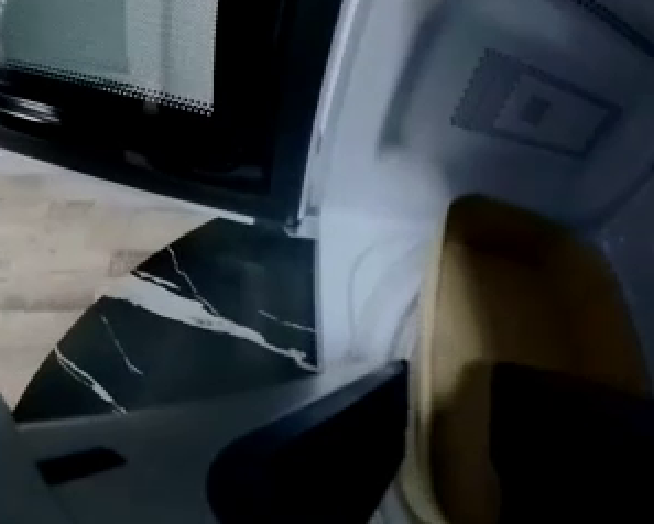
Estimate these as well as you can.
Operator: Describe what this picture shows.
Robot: Two black gripper fingers reach toward a tan container inside an open microwave, with a black surface with white veins beneath the open door.
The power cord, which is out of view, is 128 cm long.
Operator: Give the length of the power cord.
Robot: The power cord is 128 cm long.
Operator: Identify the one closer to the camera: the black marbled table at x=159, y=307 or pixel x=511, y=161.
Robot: pixel x=511, y=161
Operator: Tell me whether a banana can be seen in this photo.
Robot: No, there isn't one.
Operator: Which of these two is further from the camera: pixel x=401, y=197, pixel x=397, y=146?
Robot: pixel x=401, y=197
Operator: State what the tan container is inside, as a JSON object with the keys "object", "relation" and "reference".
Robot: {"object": "tan container", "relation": "in", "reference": "microwave"}
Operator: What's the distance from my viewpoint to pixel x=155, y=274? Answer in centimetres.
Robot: 23.1 centimeters
